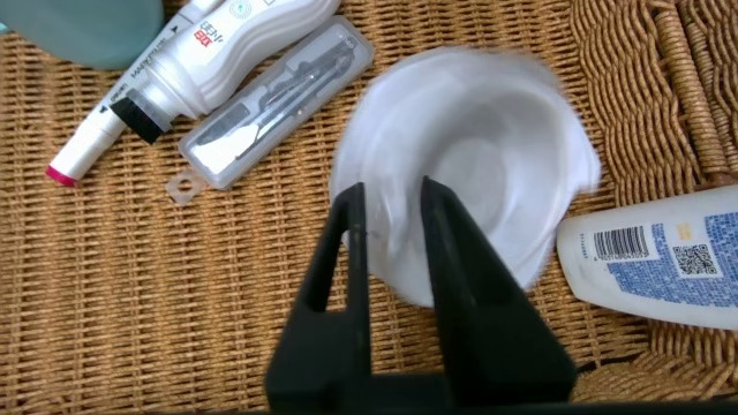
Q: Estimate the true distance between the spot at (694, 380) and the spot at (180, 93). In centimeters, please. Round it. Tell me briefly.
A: Taking depth into account, the spot at (694, 380) and the spot at (180, 93) are 29cm apart.
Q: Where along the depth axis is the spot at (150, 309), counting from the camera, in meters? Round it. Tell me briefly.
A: The spot at (150, 309) appears at a camera distance of 0.20m.
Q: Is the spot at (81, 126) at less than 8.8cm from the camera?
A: Nope
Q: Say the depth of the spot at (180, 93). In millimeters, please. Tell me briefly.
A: The range from the camera to the spot at (180, 93) is 192mm.
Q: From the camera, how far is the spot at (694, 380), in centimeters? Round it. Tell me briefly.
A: The estimated depth of the spot at (694, 380) from the camera is 18cm.
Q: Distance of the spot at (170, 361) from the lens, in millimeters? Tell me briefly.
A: The distance between the lens and the spot at (170, 361) is 199mm.
